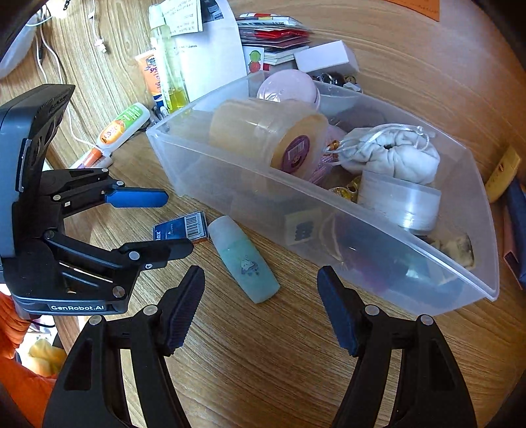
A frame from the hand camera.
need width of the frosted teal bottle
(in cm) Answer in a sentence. Width-wise, the frosted teal bottle comes in at 2.4 centimetres.
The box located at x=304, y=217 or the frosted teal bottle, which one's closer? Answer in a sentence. Measured from the camera, the closer of the frosted teal bottle and the box located at x=304, y=217 is the box.
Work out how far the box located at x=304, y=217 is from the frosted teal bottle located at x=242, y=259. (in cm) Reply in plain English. Straight-line distance, the box located at x=304, y=217 to the frosted teal bottle located at x=242, y=259: 5.2 centimetres.
